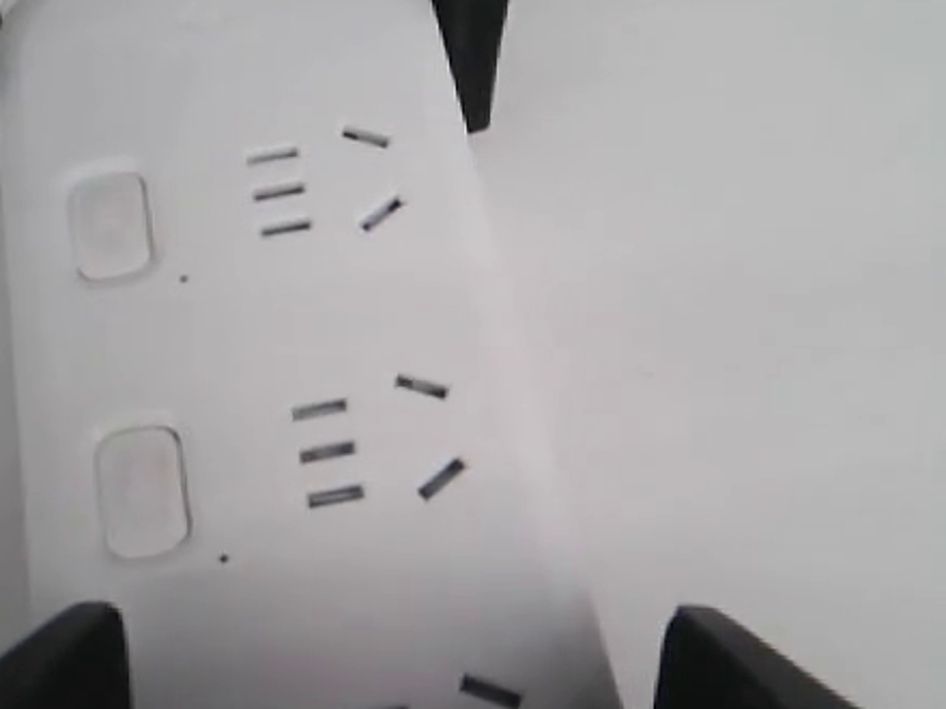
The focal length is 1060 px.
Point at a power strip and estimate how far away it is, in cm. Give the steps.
Pixel: (282, 445)
Edge pixels: (27, 510), (543, 467)
Span in pixels = sqrt((543 - 27)^2 + (510 - 467)^2) = 518 px
Physical span ≈ 7.0 cm
Distance = focal length * physical span / span in pixels = 1060 * 7.0 / 518 = 14.3 cm
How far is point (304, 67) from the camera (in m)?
0.17
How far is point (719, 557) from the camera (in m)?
0.17
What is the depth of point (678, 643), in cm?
10.5
